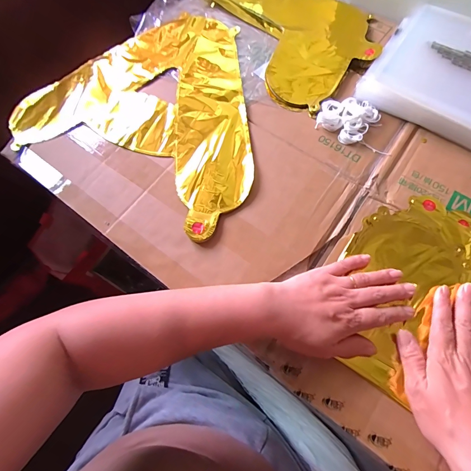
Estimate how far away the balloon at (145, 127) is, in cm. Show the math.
Edge pixels: (9, 127), (249, 129)
Physical size: about 37.1 cm
Size in pixels = sqrt((249 - 9)^2 + (129 - 127)^2) = 240 px
Focal length: about 310 px
Distance from the camera = focal length * physical size / size in pixels = 310 * 37.1 / 240 = 47.9 cm
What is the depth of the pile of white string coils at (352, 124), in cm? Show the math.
Edge pixels: (315, 120), (380, 120)
Physical size: about 9.2 cm
Size in pixels = 380 - 315 = 65 px
Distance from the camera = focal length * physical size / size in pixels = 310 * 9.2 / 65 = 43.9 cm
